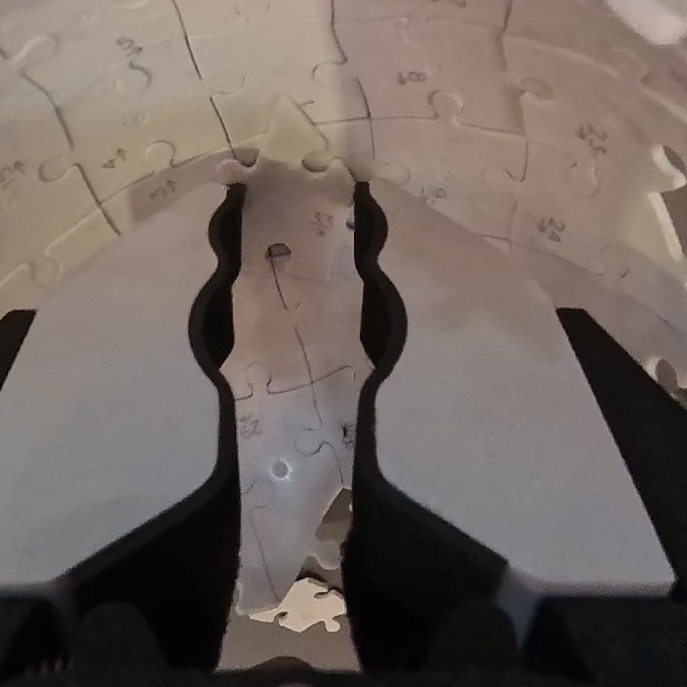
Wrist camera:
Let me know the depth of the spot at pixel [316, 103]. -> About 11.9cm
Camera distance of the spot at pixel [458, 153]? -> About 12.2cm
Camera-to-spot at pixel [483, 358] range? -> About 8.9cm
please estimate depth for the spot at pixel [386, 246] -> About 10.6cm
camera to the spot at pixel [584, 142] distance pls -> About 10.2cm
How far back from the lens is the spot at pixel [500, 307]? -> About 9.6cm
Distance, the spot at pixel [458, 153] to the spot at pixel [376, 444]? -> About 6.5cm
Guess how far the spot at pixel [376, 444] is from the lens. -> About 7.8cm
